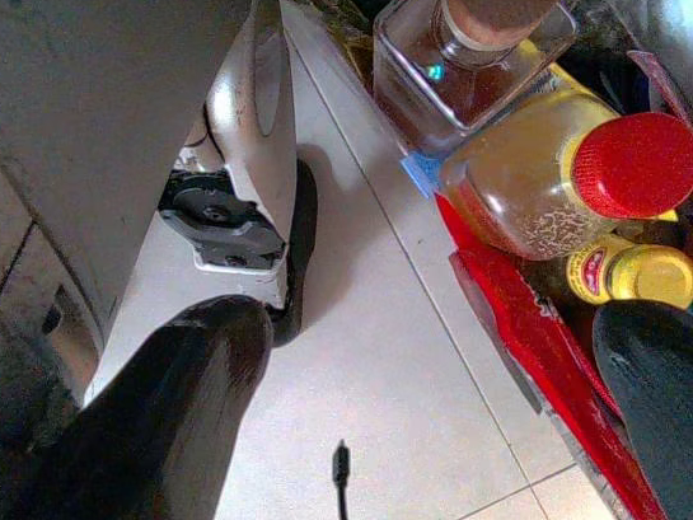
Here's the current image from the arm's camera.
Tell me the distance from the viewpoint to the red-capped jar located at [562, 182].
20.6 cm, roughly.

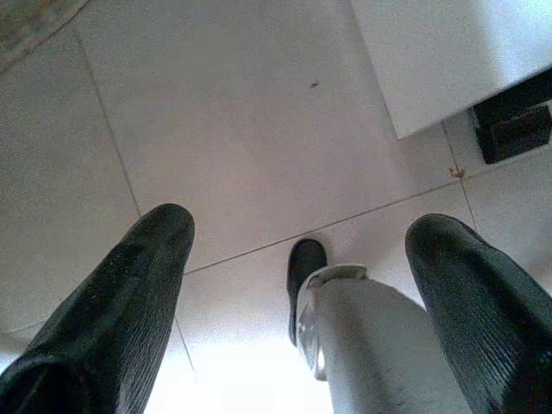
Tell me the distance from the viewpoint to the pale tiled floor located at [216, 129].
61.8 cm, roughly.

